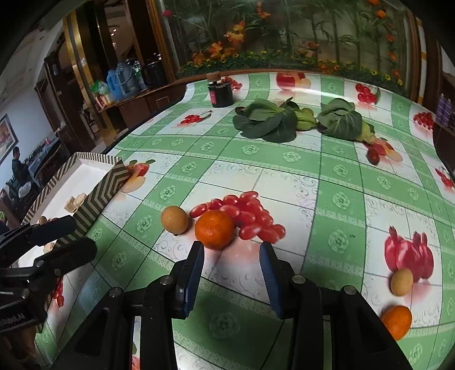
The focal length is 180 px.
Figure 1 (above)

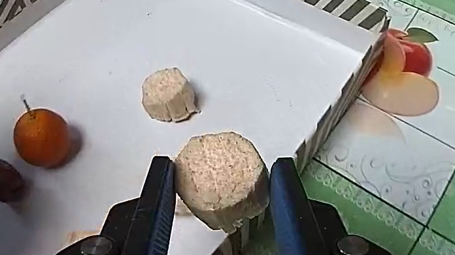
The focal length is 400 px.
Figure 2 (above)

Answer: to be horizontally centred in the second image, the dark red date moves right.
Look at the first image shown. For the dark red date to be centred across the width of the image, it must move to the left.
